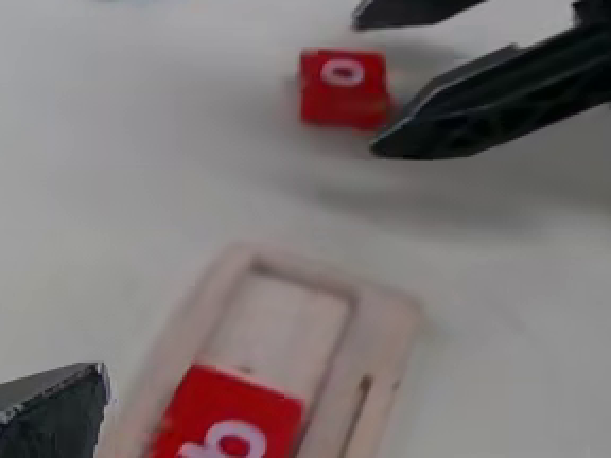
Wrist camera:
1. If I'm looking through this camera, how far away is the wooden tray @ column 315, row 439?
8.1 inches
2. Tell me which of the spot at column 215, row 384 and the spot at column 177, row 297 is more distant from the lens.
the spot at column 177, row 297
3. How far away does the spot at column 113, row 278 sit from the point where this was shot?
9.3 inches
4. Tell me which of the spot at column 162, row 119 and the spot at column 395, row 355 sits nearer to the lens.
the spot at column 395, row 355
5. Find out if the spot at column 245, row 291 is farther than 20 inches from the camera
no
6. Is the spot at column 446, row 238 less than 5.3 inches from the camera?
no
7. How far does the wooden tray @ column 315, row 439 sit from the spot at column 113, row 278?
3.0 inches
